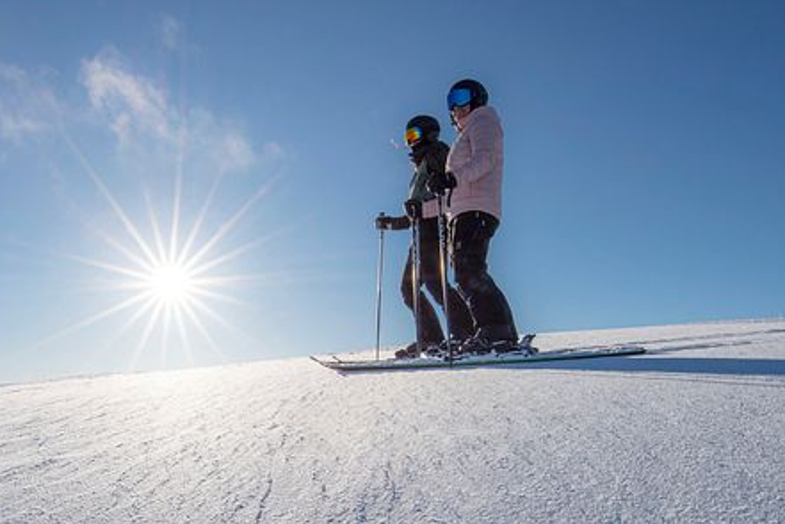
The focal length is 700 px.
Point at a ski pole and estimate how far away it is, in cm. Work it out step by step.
Pixel: (442, 271)
Opposite edges: (442, 193), (449, 360)
Span in pixels = sqrt((449 - 442)**2 + (360 - 193)**2) = 167 px
Real span ~ 112.1 cm
Depth = focal length * real span / span in pixels = 700 * 112.1 / 167 = 469.9 cm
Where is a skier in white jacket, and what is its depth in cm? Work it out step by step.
Pixel: (476, 214)
Opposite edges: (465, 79), (486, 350)
Span in pixels = sqrt((486 - 465)**2 + (350 - 79)**2) = 272 px
Real span ~ 172.6 cm
Depth = focal length * real span / span in pixels = 700 * 172.6 / 272 = 444.2 cm
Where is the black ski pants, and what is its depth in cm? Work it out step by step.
Pixel: (479, 277)
Opposite edges: (463, 212), (497, 339)
Span in pixels = sqrt((497 - 463)**2 + (339 - 212)**2) = 131 px
Real span ~ 82.3 cm
Depth = focal length * real span / span in pixels = 700 * 82.3 / 131 = 439.8 cm
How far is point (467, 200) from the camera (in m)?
4.502
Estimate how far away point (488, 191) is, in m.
4.481
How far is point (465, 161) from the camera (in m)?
4.502
